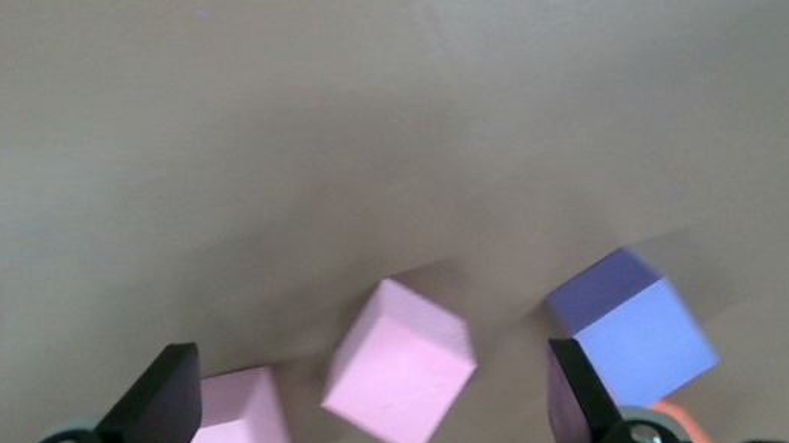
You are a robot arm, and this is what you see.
<question>Are my finger tips less than 10 centimeters off from the loose purple block at column 631, row 325?</question>
<answer>No</answer>
